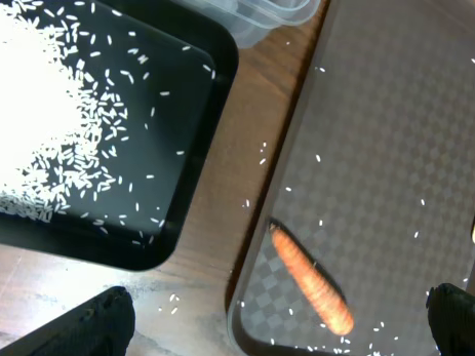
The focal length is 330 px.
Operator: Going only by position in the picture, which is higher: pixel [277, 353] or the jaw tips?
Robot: The jaw tips.
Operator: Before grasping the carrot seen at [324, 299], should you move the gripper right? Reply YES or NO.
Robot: YES.
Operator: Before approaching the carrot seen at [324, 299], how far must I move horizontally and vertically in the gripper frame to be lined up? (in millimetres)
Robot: Right: 46 mm and down: 172 mm.
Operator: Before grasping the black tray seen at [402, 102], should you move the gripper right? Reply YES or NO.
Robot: YES.
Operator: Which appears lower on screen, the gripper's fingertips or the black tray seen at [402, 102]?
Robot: The gripper's fingertips.
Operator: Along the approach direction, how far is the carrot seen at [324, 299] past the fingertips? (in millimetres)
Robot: 173 mm.
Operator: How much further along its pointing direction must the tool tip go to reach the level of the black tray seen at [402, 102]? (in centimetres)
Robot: 27.8 cm.
